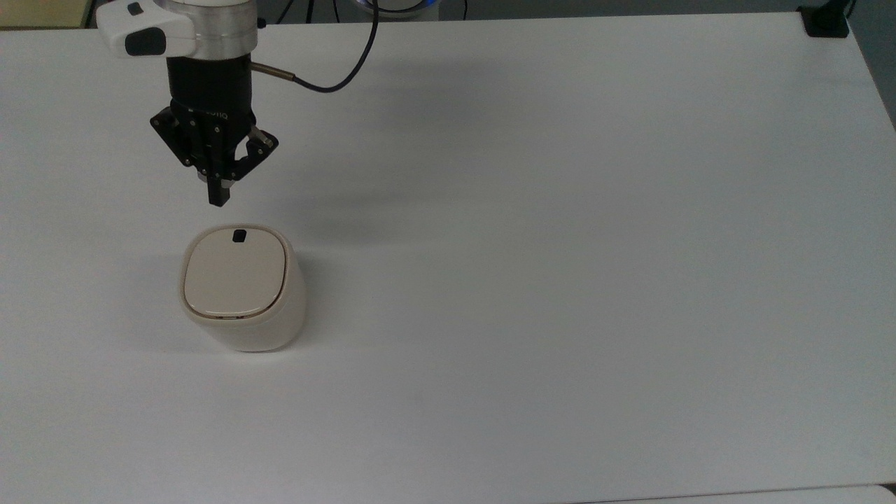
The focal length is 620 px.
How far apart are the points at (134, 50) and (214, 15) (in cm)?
7.0
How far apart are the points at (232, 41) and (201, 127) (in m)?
0.112
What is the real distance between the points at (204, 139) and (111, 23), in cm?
14.5
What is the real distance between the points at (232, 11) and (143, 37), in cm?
7.3
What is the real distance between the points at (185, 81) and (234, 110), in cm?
4.8
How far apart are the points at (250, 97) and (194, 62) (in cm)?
6.3
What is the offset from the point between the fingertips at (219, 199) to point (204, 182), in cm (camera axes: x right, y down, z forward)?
-0.8, -1.7, -2.0
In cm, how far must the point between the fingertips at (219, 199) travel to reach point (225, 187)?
2.8
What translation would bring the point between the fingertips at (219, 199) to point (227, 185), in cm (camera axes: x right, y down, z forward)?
1.7, -1.4, -2.4
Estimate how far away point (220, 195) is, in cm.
66.9
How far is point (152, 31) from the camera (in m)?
0.507
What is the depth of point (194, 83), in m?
0.558
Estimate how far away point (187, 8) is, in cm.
50.8
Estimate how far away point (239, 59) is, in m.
0.587
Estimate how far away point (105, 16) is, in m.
0.510
